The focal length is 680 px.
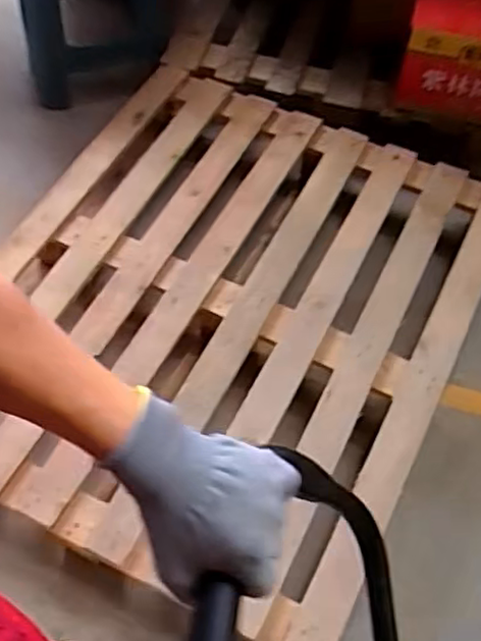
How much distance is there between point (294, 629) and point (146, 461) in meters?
0.859

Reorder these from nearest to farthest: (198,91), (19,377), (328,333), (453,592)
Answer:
(19,377) < (453,592) < (328,333) < (198,91)

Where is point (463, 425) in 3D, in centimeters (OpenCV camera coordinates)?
(49.3, 23.6, 149.7)

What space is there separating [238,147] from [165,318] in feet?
1.836

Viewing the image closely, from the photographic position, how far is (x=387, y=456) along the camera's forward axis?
1355mm

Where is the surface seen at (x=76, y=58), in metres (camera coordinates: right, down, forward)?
(-0.471, -0.746, 1.969)

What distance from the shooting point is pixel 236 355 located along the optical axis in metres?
1.458

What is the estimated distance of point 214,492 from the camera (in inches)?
15.11

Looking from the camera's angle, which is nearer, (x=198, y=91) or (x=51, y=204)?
(x=51, y=204)

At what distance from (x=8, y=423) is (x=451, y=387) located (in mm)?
953

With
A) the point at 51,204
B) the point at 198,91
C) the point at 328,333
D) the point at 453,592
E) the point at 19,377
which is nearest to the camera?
the point at 19,377

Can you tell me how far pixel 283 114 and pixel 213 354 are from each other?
0.715m

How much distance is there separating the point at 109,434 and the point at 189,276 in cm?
115.7

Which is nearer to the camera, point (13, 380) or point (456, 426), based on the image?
point (13, 380)

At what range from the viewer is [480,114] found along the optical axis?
1804mm

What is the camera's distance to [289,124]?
1.767 meters

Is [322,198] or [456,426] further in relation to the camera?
[322,198]

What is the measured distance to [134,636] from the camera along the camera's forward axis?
1215 millimetres

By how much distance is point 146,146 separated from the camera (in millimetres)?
1775

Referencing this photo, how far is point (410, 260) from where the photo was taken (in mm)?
1643

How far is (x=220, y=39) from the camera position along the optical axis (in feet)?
6.773

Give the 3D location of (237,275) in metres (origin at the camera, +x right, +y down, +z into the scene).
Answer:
(-0.007, -0.100, 1.558)

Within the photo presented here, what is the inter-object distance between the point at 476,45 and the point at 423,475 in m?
1.026
